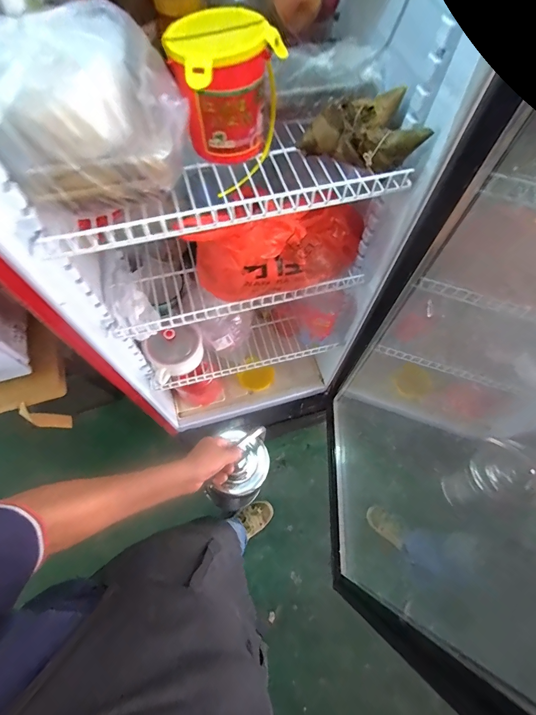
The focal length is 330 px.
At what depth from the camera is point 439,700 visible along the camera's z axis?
1206 millimetres

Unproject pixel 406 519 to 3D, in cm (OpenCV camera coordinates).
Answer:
(59.7, 70.2, 144.1)

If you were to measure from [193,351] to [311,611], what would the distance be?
1134mm

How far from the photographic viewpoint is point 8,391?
0.784 m

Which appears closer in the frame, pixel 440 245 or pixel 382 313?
pixel 440 245

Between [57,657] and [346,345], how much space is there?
80.2 cm

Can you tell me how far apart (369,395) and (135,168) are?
107.0 centimetres

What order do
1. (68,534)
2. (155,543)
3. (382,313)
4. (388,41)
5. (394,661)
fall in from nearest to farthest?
(68,534), (388,41), (155,543), (382,313), (394,661)

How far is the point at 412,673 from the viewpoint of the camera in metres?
1.253

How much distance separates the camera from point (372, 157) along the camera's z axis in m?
0.449

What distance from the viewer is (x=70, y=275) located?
1.618 feet

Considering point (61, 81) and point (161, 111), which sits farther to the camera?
point (161, 111)

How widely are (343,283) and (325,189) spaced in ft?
0.811

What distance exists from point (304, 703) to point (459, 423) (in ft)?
3.689

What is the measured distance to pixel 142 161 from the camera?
0.365 metres

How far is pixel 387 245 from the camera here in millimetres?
594

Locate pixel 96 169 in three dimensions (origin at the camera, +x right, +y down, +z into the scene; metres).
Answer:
(-0.192, -0.211, 0.373)

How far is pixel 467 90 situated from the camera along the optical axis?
364 mm

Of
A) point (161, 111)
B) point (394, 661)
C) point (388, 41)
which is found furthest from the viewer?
point (394, 661)

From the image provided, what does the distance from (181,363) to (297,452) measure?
0.902m

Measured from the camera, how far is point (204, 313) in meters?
0.618

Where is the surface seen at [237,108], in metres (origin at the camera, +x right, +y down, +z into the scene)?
(-0.038, -0.314, 0.421)

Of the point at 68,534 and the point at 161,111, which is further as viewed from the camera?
the point at 68,534
